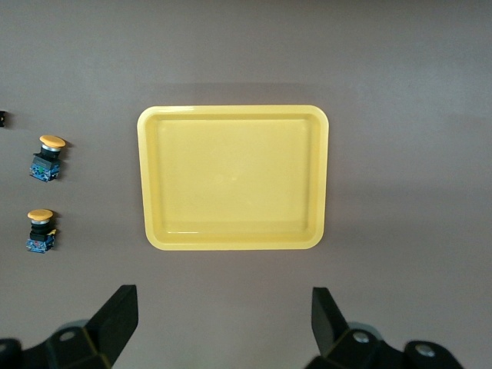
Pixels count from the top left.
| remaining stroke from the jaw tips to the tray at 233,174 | 15.9in |
